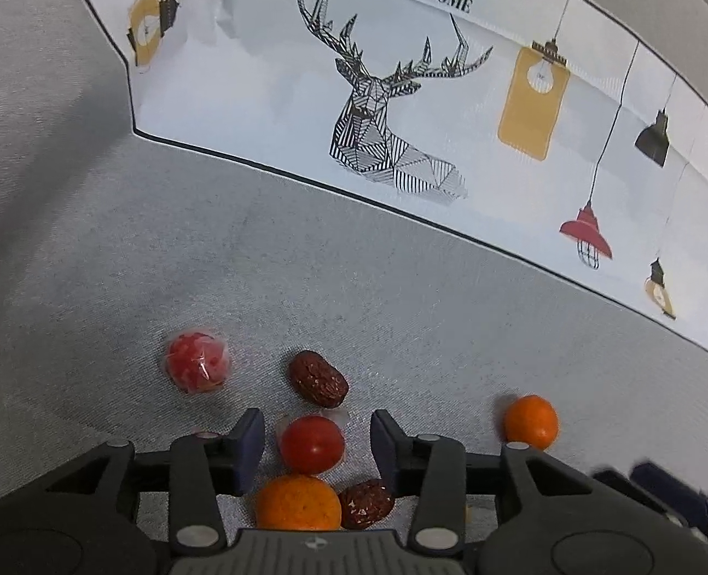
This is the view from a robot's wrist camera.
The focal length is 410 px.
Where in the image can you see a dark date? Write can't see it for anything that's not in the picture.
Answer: [366, 504]
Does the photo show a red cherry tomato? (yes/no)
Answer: yes
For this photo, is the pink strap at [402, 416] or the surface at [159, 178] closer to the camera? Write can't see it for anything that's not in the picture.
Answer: can't see it
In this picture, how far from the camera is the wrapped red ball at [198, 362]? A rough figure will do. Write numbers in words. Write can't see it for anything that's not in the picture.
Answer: seven inches
